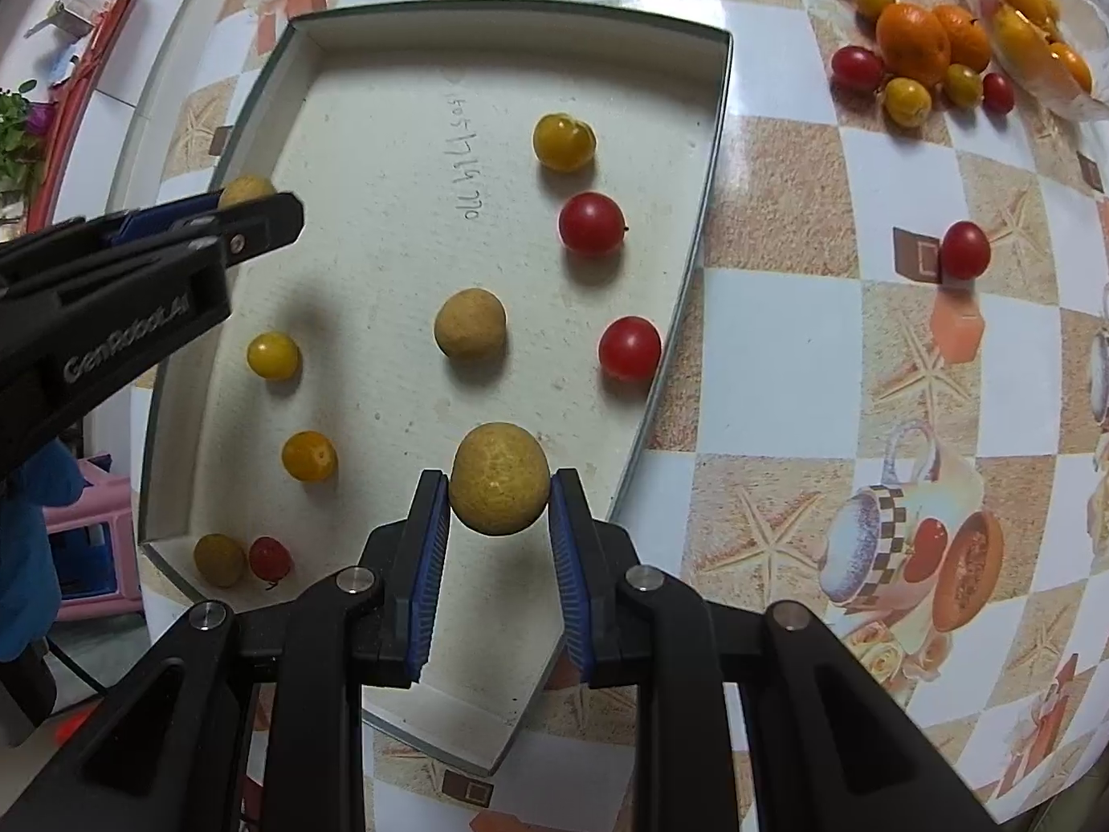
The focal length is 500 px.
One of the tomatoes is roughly 0.9 inches across.
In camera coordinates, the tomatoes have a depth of 6.1 inches.
